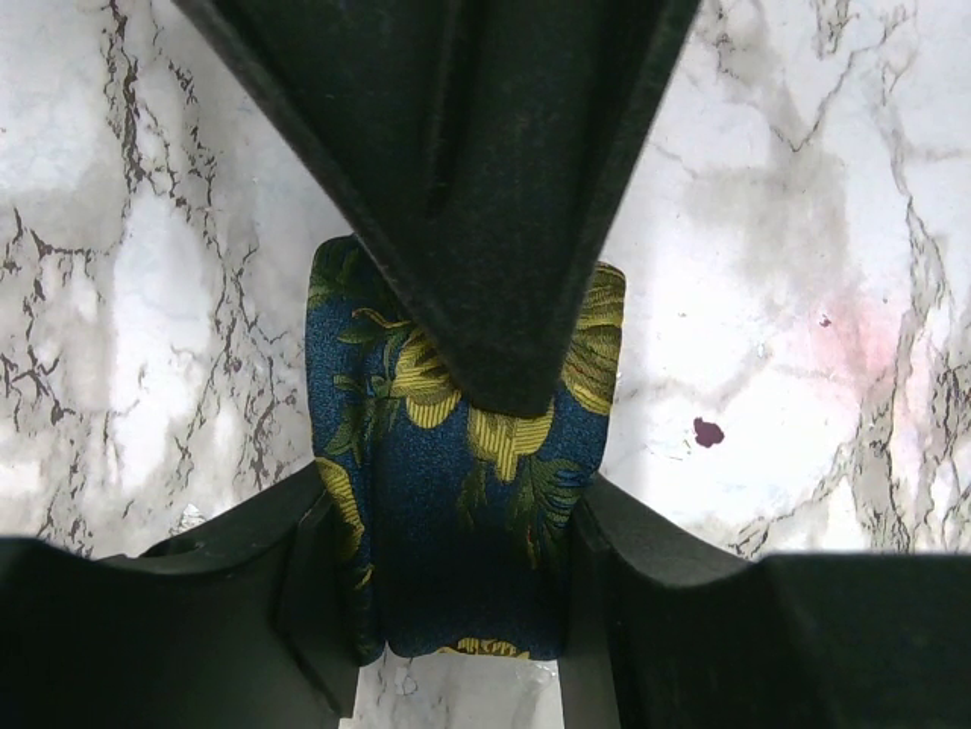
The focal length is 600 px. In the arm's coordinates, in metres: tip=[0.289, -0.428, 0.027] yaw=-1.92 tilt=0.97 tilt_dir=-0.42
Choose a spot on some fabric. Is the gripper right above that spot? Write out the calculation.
Fabric: pixel (457, 494)
Where the gripper would land: (464, 446)
Gap right in the picture ≈ -0.004 m
Gap up in the picture ≈ -0.006 m
Picture right, in the arm's axes = (cos(yaw), sin(yaw)) = (cos(-1.92), sin(-1.92)) = (-0.342, -0.940)
Picture up, in the arm's axes = (-sin(yaw), cos(yaw)) = (0.940, -0.342)
Move = gap right × picture right + gap up × picture up = -0.004 × (-0.342, -0.940) + (-0.006) × (0.940, -0.342) = (-0.004, 0.006) m
Goal = tip + move = (0.289, -0.428) + (-0.004, 0.006) = (0.285, -0.422) m
Distance to move = √((-0.004)² + 0.006²) = 0.007 m
Lined up (within 0.02 m)? 0.007 < 0.02, so yes
